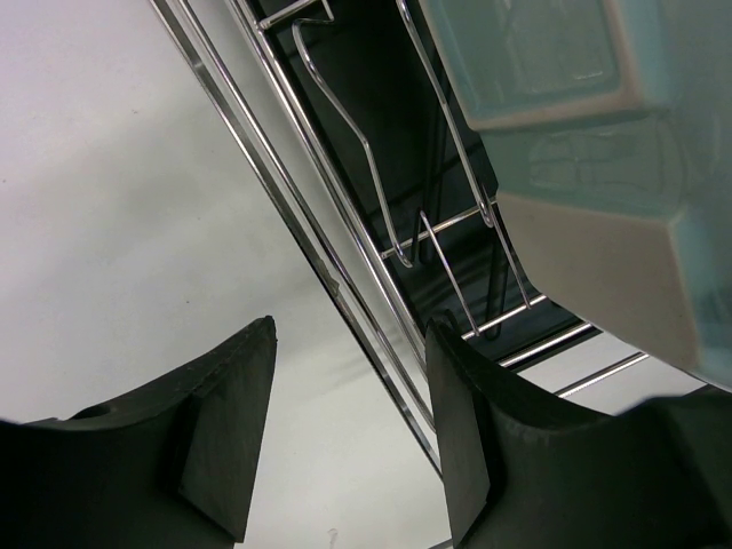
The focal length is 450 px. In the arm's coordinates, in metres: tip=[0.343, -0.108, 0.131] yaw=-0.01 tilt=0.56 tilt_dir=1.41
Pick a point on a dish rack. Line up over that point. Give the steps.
Dish rack: at (355, 71)
Where the gripper would land: (338, 242)
Offset right in the image ≈ 0.010 m
Offset up in the image ≈ 0.090 m
Image right, in the arm's axes = (cos(yaw), sin(yaw)) = (cos(-0.01), sin(-0.01)) = (1.000, -0.010)
Image up, in the arm's axes = (-sin(yaw), cos(yaw)) = (0.010, 1.000)
Move = offset right × image right + offset up × image up = 0.010 × (1.000, -0.010) + 0.090 × (0.010, 1.000) = (0.011, 0.090) m
Target = tip + move = (0.343, -0.108) + (0.011, 0.090) = (0.354, -0.018) m
Distance to move = √(0.011² + 0.090²) = 0.091 m
Lined up before the move (within 0.02 m)? 0.091 ≥ 0.02, so no
